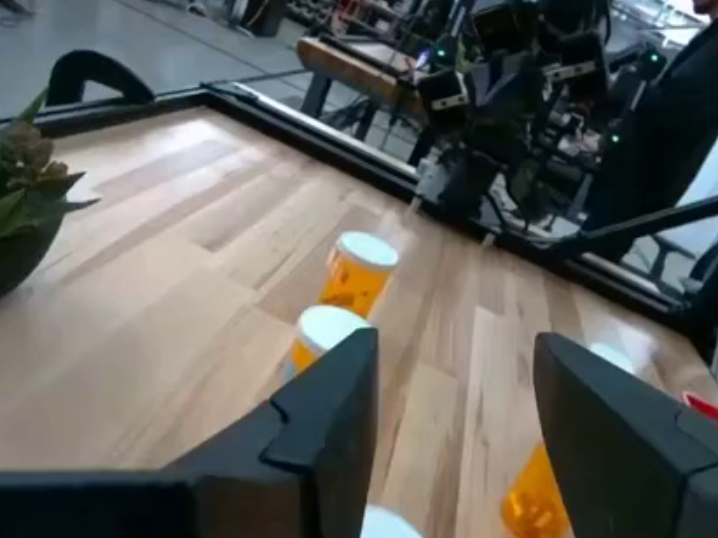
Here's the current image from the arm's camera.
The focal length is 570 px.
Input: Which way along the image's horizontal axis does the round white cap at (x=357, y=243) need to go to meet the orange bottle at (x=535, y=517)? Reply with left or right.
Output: right
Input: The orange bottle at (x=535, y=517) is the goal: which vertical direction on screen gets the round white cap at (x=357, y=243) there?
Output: down
